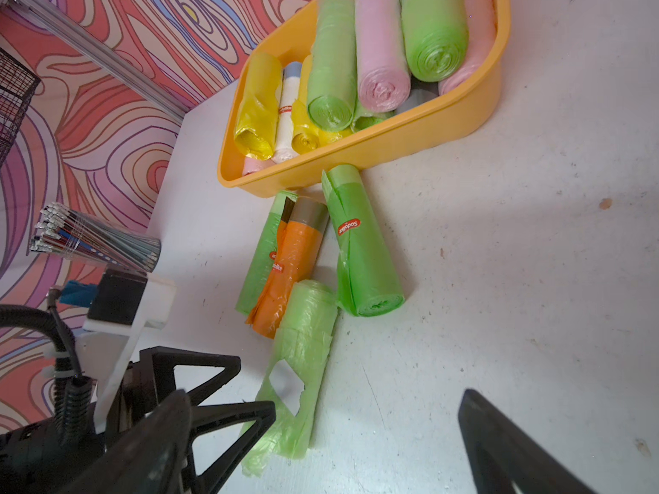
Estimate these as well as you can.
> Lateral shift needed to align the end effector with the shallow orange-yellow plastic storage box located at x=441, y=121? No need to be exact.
Should be 4 inches to the right.
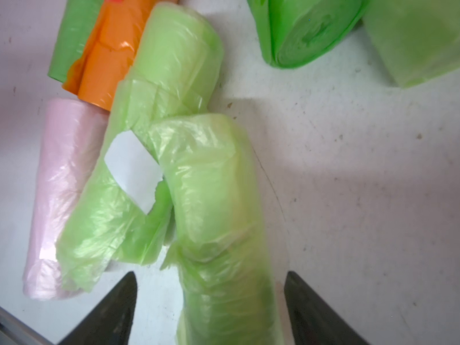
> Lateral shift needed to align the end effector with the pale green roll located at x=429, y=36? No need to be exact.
Should be 3 inches to the right.
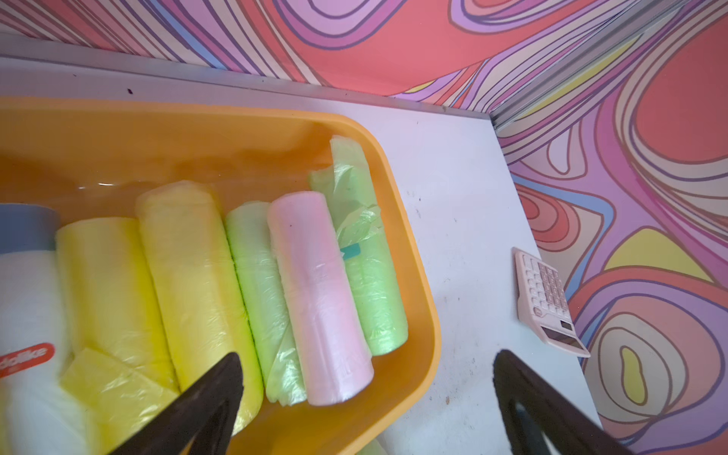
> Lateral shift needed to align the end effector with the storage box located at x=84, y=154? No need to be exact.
Should be 8 inches to the left.
